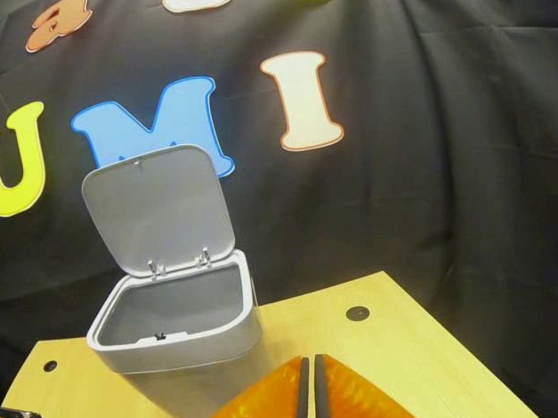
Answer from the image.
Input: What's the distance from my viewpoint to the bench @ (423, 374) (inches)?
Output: Approx. 15.3 in.
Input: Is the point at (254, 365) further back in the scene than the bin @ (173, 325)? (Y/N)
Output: N.
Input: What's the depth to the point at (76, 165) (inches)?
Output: Approx. 22.9 in.
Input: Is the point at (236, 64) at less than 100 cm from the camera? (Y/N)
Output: Y.
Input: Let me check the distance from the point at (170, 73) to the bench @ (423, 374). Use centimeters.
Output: Approx. 93.0 cm.
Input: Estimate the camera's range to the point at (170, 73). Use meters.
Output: Approx. 0.604 m.
